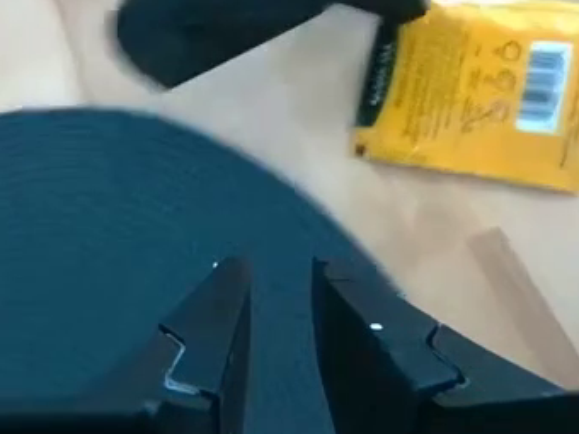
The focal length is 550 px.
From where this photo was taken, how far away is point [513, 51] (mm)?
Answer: Looks like 195 mm.
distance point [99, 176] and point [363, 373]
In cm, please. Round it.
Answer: Straight line: 18 cm.
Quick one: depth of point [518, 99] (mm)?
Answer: About 192 mm from the camera.
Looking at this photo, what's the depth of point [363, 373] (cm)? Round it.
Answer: 8 cm, roughly.
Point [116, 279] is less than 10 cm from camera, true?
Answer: No.
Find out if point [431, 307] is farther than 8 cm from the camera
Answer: Yes.
